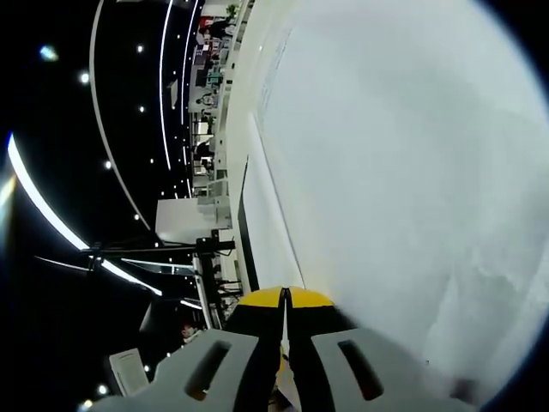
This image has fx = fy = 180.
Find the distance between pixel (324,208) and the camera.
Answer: About 7.9cm.
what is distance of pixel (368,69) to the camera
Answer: About 4.2cm.
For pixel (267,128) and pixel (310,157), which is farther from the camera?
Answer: Pixel (267,128).
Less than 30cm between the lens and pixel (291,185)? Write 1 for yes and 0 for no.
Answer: 1
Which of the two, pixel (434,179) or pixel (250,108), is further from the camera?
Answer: Pixel (250,108).
